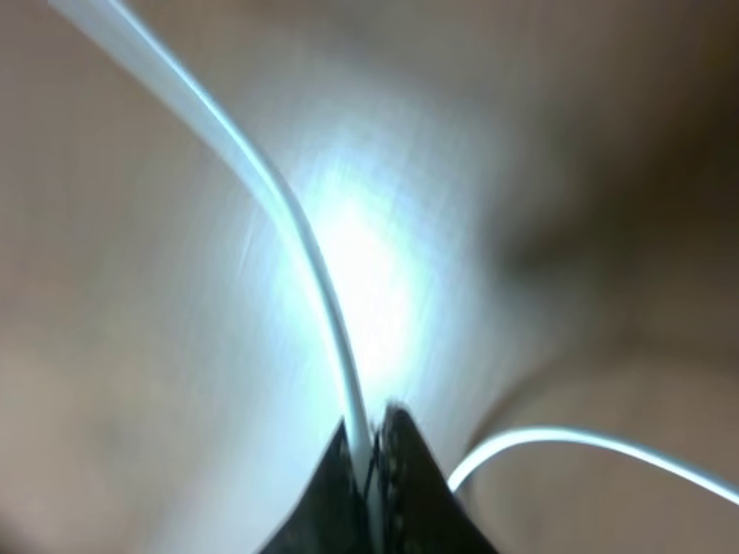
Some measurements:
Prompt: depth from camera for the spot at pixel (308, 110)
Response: That's 11.3 centimetres.

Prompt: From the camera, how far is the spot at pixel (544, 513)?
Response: The spot at pixel (544, 513) sits about 13.5 centimetres away.

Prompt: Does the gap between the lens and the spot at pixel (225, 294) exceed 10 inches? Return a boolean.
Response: False

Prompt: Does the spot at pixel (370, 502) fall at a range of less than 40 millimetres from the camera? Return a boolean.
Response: False

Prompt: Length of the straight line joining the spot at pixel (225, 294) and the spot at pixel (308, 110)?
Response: Best guess: 6.0 centimetres.

